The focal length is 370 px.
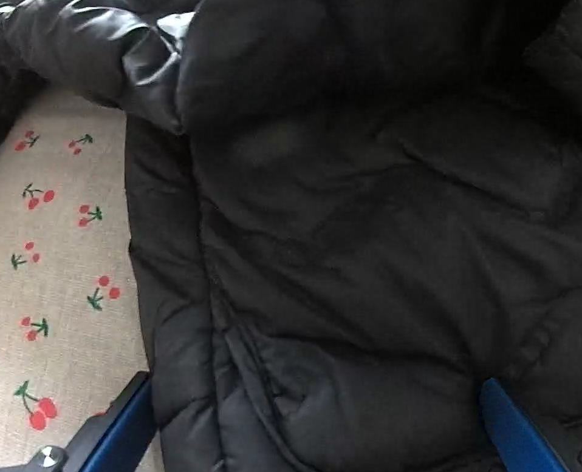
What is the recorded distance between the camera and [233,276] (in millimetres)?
107

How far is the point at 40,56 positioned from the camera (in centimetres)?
10.1

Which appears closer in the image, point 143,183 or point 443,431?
point 443,431

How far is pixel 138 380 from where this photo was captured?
0.311 feet

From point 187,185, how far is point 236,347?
0.185 feet

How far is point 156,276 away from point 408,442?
0.087 meters

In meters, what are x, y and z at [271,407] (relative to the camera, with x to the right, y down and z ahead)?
(-0.006, 0.044, 0.090)

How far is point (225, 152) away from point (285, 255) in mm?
38

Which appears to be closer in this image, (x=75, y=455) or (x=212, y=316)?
(x=75, y=455)

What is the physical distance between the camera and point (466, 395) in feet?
0.301

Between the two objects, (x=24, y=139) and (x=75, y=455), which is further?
(x=24, y=139)

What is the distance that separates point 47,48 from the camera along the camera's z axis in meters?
0.099

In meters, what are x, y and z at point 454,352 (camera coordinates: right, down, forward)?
(0.046, 0.032, 0.096)

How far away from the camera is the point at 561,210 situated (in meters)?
0.106

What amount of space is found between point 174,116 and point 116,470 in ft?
0.319

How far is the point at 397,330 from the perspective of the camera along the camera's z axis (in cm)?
9.8

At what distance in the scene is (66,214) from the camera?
126 mm
